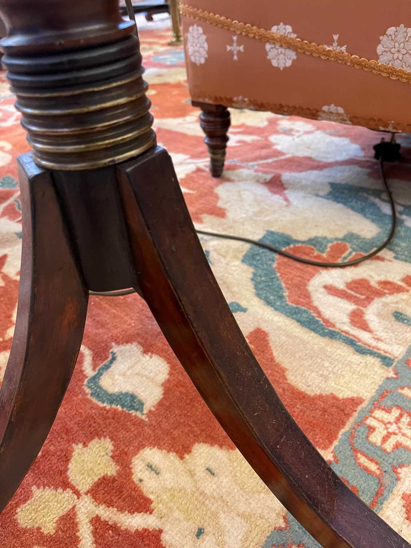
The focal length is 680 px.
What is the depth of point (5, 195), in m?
1.447
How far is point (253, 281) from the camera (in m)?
1.126
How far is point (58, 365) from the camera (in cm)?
79.4
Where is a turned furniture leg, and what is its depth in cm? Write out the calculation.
Position in the image: (214, 133)
Edge pixels: (212, 105), (220, 176)
Apparent span = √((220 - 212)² + (176 - 105)²) = 71 px
Real span ≈ 14.5 cm
Depth = focal length × real span / apparent span = 680 × 14.5 / 71 = 138.9 cm
